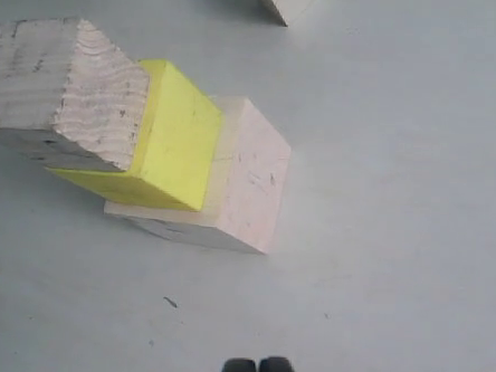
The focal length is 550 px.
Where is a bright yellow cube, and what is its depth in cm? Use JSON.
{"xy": [167, 178], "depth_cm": 27.4}
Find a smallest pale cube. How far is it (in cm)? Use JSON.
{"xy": [236, 220], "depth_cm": 32.0}
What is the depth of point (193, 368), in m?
0.377
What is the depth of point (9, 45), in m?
0.236
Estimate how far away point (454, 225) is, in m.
0.327
